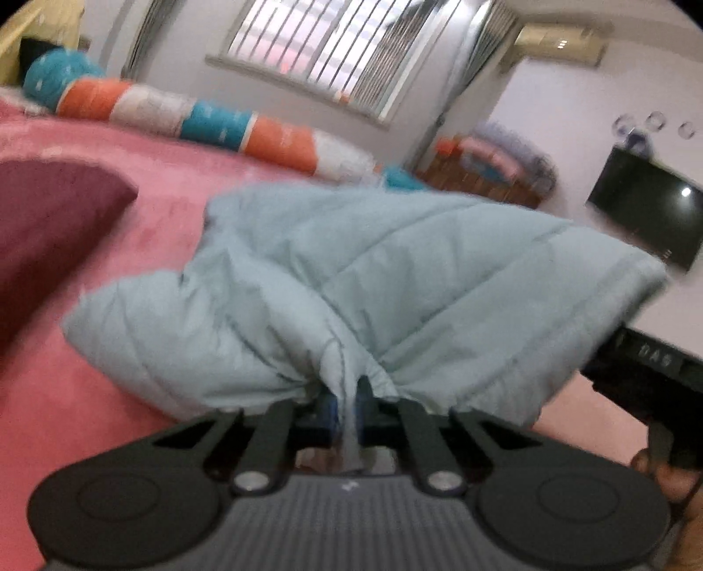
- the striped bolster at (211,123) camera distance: 82.5 centimeters.
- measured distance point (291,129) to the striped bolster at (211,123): 27.4 centimeters.
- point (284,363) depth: 13.7 centimeters.
